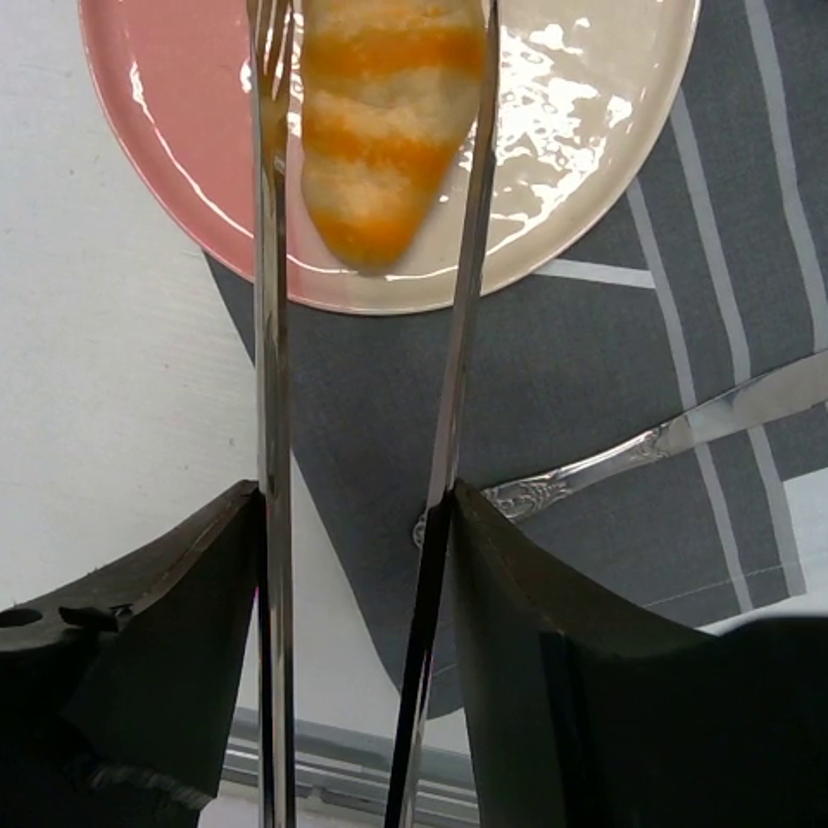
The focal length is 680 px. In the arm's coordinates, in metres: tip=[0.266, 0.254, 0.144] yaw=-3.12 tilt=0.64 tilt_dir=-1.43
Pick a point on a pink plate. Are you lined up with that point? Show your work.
Pink plate: at (168, 121)
Going straight down, the gripper lands at: (395, 388)
Error right in the picture ≈ -0.084 m
Error up in the picture ≈ 0.099 m
Picture right, in the arm's axes = (cos(yaw), sin(yaw)) = (cos(-3.12), sin(-3.12)) = (-1.000, -0.022)
Picture up, in the arm's axes = (-sin(yaw), cos(yaw)) = (0.022, -1.000)
Move = error right × picture right + error up × picture up = -0.084 × (-1.000, -0.022) + 0.099 × (0.022, -1.000) = (0.086, -0.097) m
Goal = tip + move = (0.266, 0.254) + (0.086, -0.097) = (0.352, 0.157) m
Length of the move = √(0.086² + (-0.097)²) = 0.130 m
Lined up (within 0.02 m)? 0.130 ≥ 0.02, so no
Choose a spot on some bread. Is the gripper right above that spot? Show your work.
Bread: at (378, 121)
Going straight down, the gripper lands at: (395, 388)
Error right in the picture ≈ -0.004 m
Error up in the picture ≈ 0.093 m
Picture right, in the arm's axes = (cos(yaw), sin(yaw)) = (cos(-3.12), sin(-3.12)) = (-1.000, -0.022)
Picture up, in the arm's axes = (-sin(yaw), cos(yaw)) = (0.022, -1.000)
Move = error right × picture right + error up × picture up = -0.004 × (-1.000, -0.022) + 0.093 × (0.022, -1.000) = (0.006, -0.093) m
Goal = tip + move = (0.266, 0.254) + (0.006, -0.093) = (0.272, 0.161) m
Length of the move = √(0.006² + (-0.093)²) = 0.093 m
Lined up (within 0.02 m)? 0.093 ≥ 0.02, so no
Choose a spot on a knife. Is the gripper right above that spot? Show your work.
Knife: at (761, 406)
Going straight down, the gripper lands at: (395, 388)
Error right in the picture ≈ 0.145 m
Error up in the picture ≈ -0.004 m
Picture right, in the arm's axes = (cos(yaw), sin(yaw)) = (cos(-3.12), sin(-3.12)) = (-1.000, -0.022)
Picture up, in the arm's axes = (-sin(yaw), cos(yaw)) = (0.022, -1.000)
Move = error right × picture right + error up × picture up = 0.145 × (-1.000, -0.022) + (-0.004) × (0.022, -1.000) = (-0.145, 0.001) m
Goal = tip + move = (0.266, 0.254) + (-0.145, 0.001) = (0.121, 0.255) m
Length of the move = √((-0.145)² + 0.001²) = 0.145 m
Lined up (within 0.02 m)? 0.145 ≥ 0.02, so no
